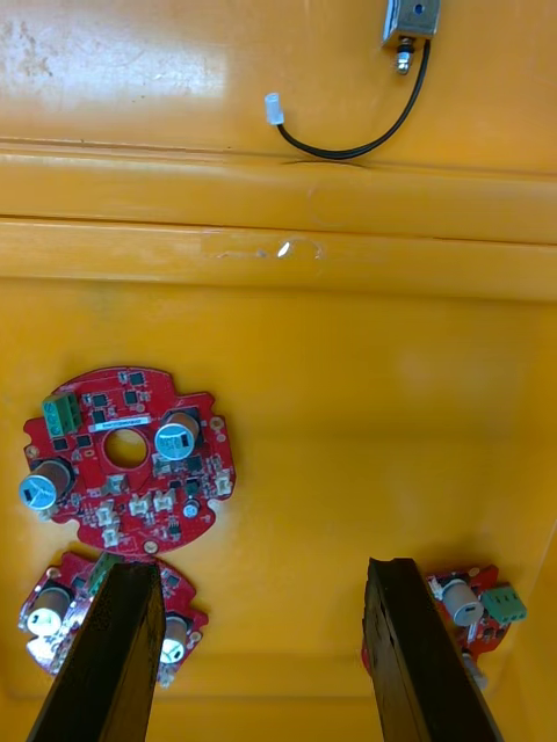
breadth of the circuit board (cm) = 9.4
